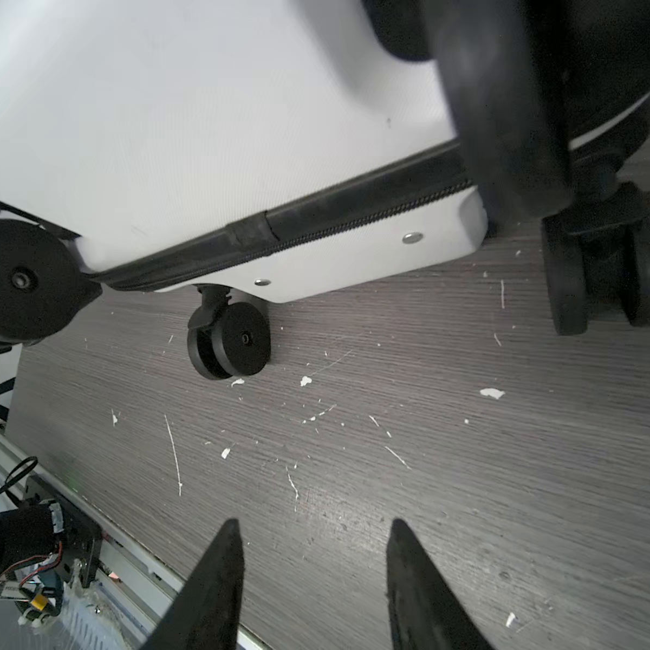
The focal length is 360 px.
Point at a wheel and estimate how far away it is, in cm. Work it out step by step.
Location: (239, 332)
Edges: (237, 303), (244, 374)
Size in the image = √((244 − 237)² + (374 − 303)²) = 71 px
True size ≈ 5.4 cm
Depth = focal length × true size ÷ size in the image = 360 × 5.4 ÷ 71 = 27.4 cm
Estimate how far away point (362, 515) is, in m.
0.257
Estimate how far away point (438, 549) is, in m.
0.225
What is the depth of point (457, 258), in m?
0.241
